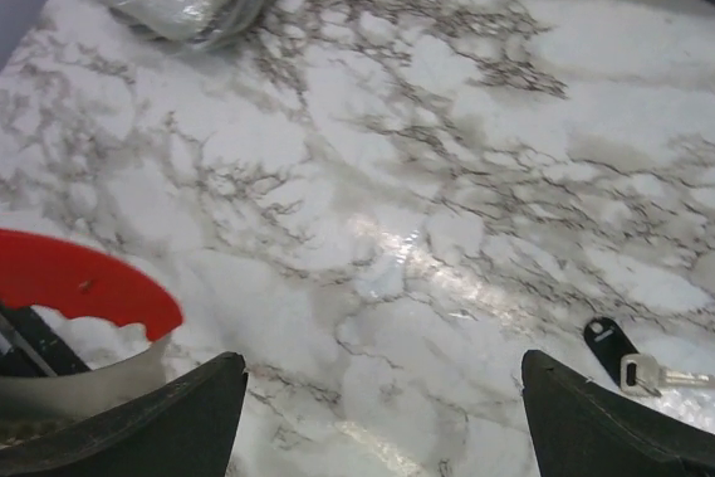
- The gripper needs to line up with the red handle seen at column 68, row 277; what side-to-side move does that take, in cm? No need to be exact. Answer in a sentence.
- The lateral shift required before the jaws line up with the red handle seen at column 68, row 277 is 12 centimeters to the left.
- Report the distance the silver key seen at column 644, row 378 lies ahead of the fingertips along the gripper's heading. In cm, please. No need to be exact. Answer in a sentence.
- The fingertips would draw even with the silver key seen at column 644, row 378 after a forward move of 7 centimeters.
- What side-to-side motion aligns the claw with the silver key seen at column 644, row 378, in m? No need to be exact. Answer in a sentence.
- Taken left-right from the claw, the silver key seen at column 644, row 378 is located 0.15 meters to the right.
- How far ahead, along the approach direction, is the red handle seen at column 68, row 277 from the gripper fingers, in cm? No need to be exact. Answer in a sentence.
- Only counting the approach direction, the red handle seen at column 68, row 277 is forward of the fingertip plane by 4 centimeters.
